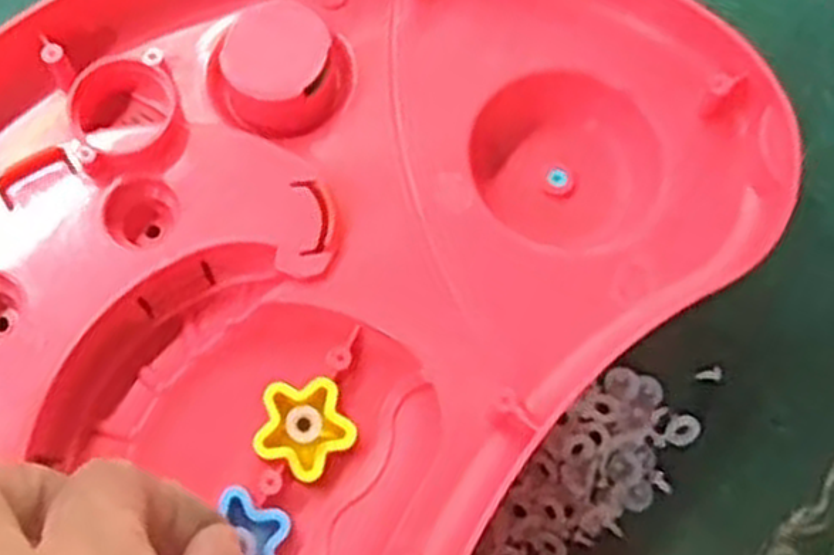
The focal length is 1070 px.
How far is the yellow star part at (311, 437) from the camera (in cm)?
29.1
